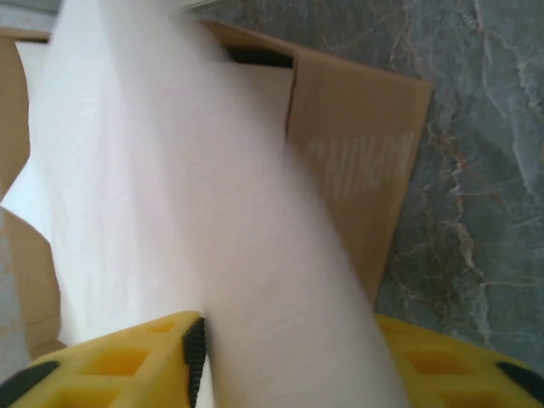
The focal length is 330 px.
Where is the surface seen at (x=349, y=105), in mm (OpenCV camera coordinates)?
(18, -23, 79)

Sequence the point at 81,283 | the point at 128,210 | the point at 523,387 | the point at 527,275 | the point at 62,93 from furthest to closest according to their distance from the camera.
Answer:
the point at 81,283, the point at 62,93, the point at 128,210, the point at 527,275, the point at 523,387

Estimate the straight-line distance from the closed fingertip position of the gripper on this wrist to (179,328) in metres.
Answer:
0.028

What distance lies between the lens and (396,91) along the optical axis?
85mm

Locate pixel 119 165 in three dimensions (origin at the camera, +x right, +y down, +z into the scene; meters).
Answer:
(-0.054, -0.012, 0.115)

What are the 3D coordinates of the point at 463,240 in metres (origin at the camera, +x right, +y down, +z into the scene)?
(0.051, 0.011, 0.089)

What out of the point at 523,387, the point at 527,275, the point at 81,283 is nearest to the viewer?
the point at 523,387

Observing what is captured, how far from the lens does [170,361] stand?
0.218ft

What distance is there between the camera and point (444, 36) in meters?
0.083

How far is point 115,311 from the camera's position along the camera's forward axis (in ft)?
0.482

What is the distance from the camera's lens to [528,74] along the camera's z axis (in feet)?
0.242

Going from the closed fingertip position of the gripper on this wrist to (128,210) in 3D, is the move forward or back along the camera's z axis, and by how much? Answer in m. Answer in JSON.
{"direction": "forward", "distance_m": 0.022}

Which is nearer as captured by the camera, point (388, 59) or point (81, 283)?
point (388, 59)

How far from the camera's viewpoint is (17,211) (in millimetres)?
194

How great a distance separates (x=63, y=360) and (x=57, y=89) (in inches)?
4.80

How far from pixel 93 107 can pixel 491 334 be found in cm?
14.5

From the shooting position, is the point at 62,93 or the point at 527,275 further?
the point at 62,93

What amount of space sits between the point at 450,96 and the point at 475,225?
1.34 inches

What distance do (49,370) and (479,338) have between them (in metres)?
0.103

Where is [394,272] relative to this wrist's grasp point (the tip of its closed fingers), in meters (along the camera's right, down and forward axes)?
(0.037, -0.013, 0.010)

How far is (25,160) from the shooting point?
0.189 metres

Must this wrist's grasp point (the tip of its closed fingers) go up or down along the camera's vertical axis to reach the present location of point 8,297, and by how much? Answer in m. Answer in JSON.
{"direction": "down", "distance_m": 0.027}

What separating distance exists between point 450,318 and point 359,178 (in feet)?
0.163

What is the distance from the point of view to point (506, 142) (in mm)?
79

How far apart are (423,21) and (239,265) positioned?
0.078 m

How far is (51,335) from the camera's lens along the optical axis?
0.232 m
